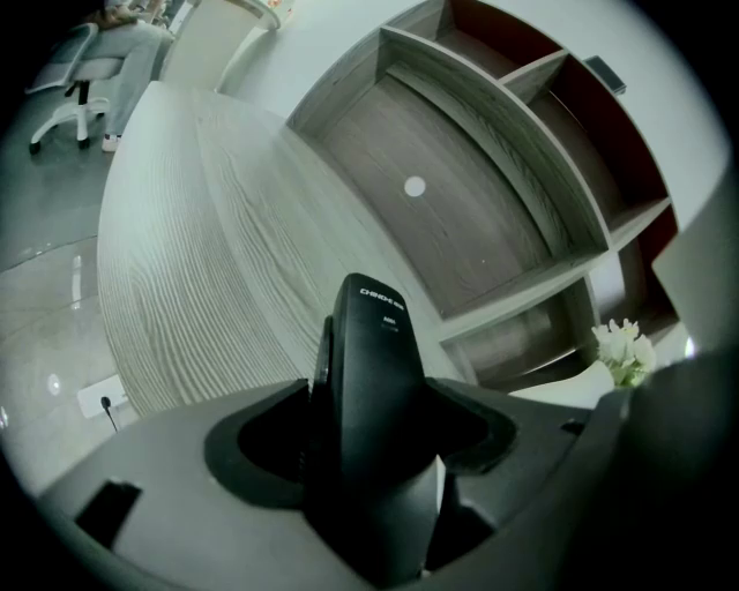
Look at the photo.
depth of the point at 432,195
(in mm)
around 352 mm
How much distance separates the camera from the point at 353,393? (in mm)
around 70 mm
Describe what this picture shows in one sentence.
A wide, rounded view shows a gripper with a black object between its jaws, over a pale wood-grain desk with open shelving beside it and someone sitting in the background.
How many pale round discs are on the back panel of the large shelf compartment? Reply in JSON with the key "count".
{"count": 1}
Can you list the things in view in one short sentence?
I can see a black handset-like object, a wood-grain desk, a shelf unit, white flowers, an office chair and part of a person.
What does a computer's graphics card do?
It produces the images that are shown on the screen.
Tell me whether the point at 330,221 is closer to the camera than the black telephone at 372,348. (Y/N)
N
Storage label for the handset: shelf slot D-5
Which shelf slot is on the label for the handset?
Shelf slot D-5
